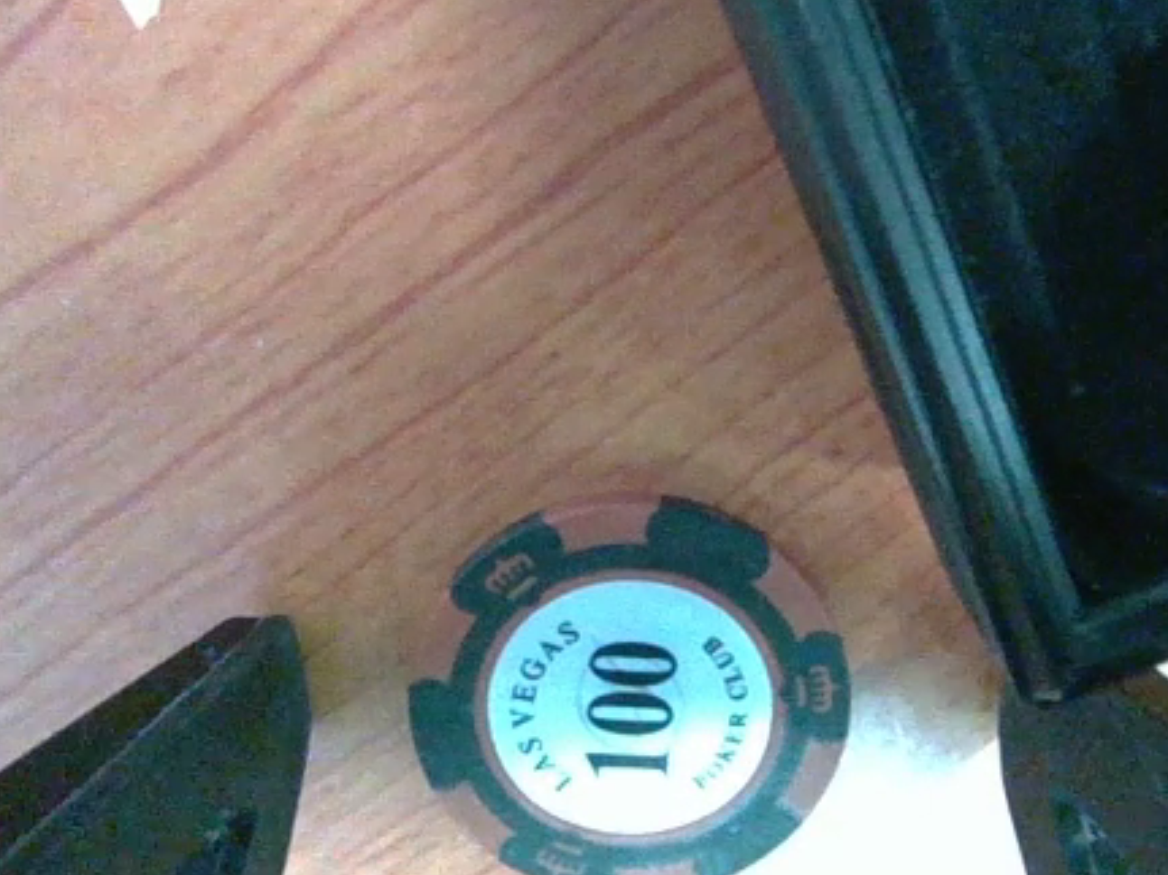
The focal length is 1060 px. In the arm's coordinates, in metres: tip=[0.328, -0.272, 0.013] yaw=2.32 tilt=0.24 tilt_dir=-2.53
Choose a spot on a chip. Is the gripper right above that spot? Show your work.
Chip: at (632, 700)
Spot straight below the gripper: (656, 681)
Offset right in the picture ≈ -0.003 m
Offset up in the picture ≈ -0.002 m
Picture right, in the arm's axes = (cos(yaw), sin(yaw)) = (cos(2.32), sin(2.32)) = (-0.681, 0.732)
Picture up, in the arm's axes = (-sin(yaw), cos(yaw)) = (-0.732, -0.681)
Move = offset right · picture right + offset up · picture up = -0.003 · (-0.681, 0.732) + (-0.002) · (-0.732, -0.681) = (0.004, -0.001) m
Target = tip + move = (0.328, -0.272) + (0.004, -0.001) = (0.332, -0.273) m
Distance to move = √(0.004² + (-0.001)²) = 0.004 m
Lined up (within 0.02 m)? 0.004 < 0.02, so yes
